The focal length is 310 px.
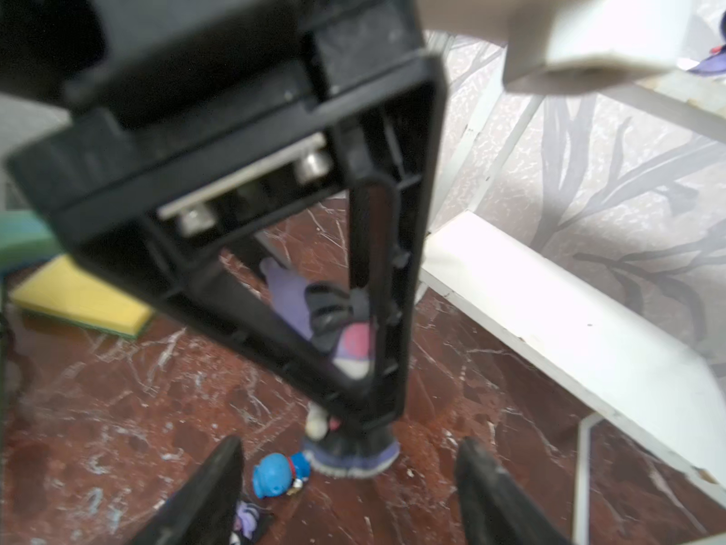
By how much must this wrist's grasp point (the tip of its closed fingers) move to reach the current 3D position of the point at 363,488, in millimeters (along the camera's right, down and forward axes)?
(7, 139, 193)

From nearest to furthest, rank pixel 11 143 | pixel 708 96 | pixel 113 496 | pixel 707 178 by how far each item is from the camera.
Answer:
pixel 708 96 → pixel 113 496 → pixel 11 143 → pixel 707 178

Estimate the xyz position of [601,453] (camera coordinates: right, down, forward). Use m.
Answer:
(0.316, 0.226, 0.427)

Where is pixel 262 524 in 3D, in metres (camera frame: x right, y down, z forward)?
(-0.079, 0.184, 0.234)

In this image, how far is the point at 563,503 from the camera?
353 mm

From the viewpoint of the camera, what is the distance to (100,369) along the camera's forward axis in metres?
0.275

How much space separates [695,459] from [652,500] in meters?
0.260

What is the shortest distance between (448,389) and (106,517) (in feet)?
1.183

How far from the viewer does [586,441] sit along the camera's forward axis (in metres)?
0.430

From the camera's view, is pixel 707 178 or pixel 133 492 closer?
pixel 133 492

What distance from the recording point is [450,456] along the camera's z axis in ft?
1.128

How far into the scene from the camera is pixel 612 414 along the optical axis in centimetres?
23.7

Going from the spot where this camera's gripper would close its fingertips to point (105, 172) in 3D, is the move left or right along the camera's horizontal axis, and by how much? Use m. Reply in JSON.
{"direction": "left", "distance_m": 0.026}

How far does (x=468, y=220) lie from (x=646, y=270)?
1.107 ft

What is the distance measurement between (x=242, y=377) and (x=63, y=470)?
0.147m

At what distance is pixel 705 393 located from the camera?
29.9 cm

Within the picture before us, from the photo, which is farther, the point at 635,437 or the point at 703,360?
the point at 703,360

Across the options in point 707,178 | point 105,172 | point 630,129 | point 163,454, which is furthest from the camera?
point 630,129

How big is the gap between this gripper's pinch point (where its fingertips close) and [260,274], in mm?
62

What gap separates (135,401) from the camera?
10.56 inches

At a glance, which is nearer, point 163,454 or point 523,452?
point 163,454

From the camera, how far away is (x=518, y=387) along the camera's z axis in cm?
46.2

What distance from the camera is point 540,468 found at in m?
0.376

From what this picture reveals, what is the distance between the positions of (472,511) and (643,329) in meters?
0.384

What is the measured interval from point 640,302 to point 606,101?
1.013ft

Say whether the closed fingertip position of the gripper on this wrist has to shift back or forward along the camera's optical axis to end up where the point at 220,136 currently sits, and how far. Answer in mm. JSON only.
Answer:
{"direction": "back", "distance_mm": 54}

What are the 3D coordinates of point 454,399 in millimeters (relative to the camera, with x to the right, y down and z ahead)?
(116, 154, 403)
